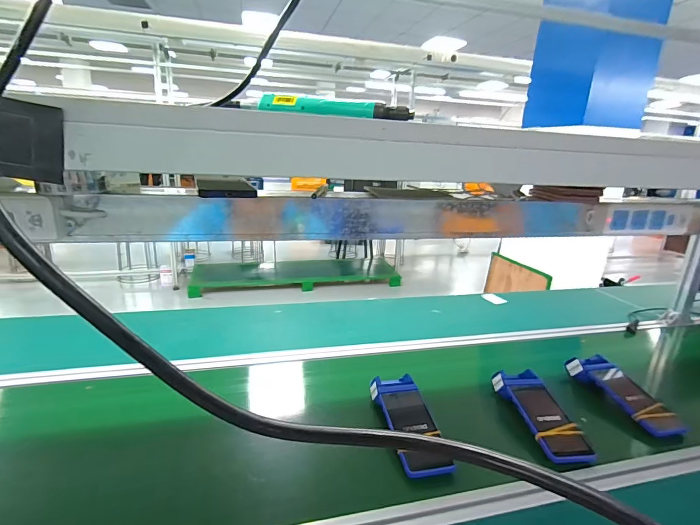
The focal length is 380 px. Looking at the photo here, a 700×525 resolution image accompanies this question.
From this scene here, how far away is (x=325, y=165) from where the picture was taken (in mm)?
464

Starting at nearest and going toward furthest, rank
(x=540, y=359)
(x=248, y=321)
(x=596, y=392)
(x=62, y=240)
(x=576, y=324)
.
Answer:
(x=62, y=240) < (x=596, y=392) < (x=248, y=321) < (x=540, y=359) < (x=576, y=324)

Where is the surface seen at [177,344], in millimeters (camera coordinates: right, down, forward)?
(-463, 220, 1010)

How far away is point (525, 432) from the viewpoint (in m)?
0.696

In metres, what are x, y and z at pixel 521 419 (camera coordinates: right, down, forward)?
(0.321, 0.294, 0.704)

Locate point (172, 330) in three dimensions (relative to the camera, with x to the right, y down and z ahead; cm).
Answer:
(-47.3, 18.1, 100.5)

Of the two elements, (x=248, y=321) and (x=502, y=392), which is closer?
(x=502, y=392)

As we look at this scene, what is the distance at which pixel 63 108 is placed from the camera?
308mm

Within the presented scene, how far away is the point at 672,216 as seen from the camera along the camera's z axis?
672mm

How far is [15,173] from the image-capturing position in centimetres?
31.9

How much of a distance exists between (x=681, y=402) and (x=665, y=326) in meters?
0.223

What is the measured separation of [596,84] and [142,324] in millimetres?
2428

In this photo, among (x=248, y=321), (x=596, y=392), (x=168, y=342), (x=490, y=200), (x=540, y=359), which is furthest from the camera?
(x=540, y=359)

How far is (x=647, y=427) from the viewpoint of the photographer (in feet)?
2.335

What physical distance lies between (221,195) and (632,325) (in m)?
1.230

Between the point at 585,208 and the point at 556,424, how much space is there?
39.2 centimetres

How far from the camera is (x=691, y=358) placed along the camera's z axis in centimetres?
107.7

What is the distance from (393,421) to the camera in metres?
0.660

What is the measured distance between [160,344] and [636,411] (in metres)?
1.078

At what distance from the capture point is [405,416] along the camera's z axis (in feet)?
2.200

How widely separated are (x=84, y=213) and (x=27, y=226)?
5.9 centimetres

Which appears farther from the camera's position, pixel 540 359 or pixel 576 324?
pixel 576 324
